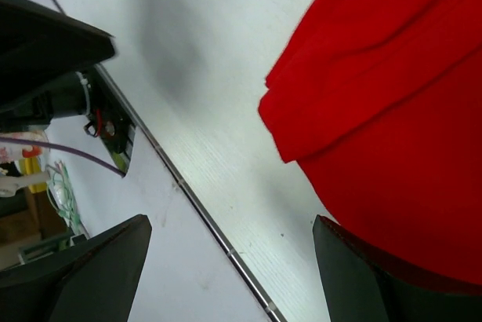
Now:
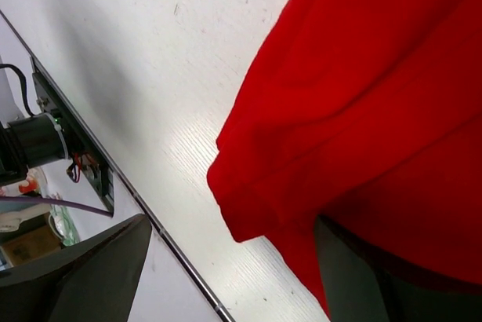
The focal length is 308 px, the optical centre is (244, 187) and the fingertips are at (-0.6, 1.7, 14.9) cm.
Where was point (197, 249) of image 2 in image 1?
[216, 194]
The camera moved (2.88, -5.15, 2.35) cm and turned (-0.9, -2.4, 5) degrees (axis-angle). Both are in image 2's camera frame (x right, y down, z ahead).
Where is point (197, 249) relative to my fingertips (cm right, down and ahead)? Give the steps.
Match in image 1: (216, 194)
Lens distortion: small
Corrected for the turn = (216, 194) rotated by (0.9, 2.4, -5) degrees = (229, 191)
Parallax in y = 191 - 249 = -58 px
Pixels from centre = 191 - 187 = 4 px
Depth = (focal length * move down - pixels from centre * move ahead) / parallax = (308 * (-5.15) - 4 * 2.35) / (-58) = (-1586.2 - 9.4) / (-58) = -1595.6 / (-58) = 27.5 cm
Right of the camera = (x - centre x) * depth / focal length = (197 - 244) * 27.5 / 308 = -4.2 cm
Down from the camera = (y - centre y) * depth / focal length = (249 - 187) * 27.5 / 308 = 5.5 cm
Offset = (right, down, depth) - fingertips = (-4.2, 5.5, 27.5) - (-0.6, 1.7, 14.9) = (-3.6, 3.8, 12.6) cm
Would closing now pinch that exact spot? no
